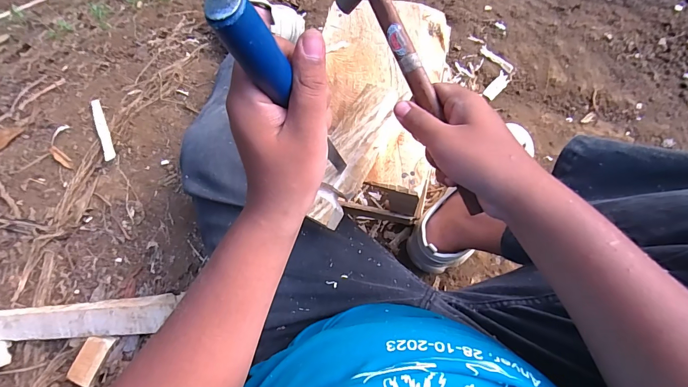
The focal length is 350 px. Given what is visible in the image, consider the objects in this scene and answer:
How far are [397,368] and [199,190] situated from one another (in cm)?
35.4

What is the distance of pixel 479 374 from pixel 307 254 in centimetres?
24.6

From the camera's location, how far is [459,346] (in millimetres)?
263

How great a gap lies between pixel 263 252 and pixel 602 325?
0.24m

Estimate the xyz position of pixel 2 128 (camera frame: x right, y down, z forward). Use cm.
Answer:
(-79.2, -15.0, 80.8)

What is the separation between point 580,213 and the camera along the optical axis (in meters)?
0.23

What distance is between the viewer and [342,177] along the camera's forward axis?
1.257ft

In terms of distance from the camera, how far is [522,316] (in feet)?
1.13

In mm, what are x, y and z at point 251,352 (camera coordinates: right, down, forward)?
(-76, 130, 286)

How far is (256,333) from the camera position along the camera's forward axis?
28.4cm

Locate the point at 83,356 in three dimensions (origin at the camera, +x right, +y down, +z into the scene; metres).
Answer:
(-0.447, 0.279, 0.598)

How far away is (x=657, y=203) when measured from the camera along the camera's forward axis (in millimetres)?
315

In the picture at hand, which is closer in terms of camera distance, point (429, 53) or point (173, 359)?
point (173, 359)

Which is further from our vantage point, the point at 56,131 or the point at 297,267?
the point at 56,131

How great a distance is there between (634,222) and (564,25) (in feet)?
2.15

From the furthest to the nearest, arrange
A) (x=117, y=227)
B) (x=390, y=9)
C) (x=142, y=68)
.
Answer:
1. (x=142, y=68)
2. (x=117, y=227)
3. (x=390, y=9)

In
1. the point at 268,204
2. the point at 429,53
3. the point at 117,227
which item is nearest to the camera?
the point at 268,204

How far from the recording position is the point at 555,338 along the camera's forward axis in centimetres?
31.2

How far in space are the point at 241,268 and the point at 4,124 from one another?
3.105 feet

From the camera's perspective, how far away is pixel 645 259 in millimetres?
228

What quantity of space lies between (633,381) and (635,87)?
0.66 m

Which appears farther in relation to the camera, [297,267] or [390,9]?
[297,267]

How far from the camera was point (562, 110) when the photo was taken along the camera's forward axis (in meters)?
0.68
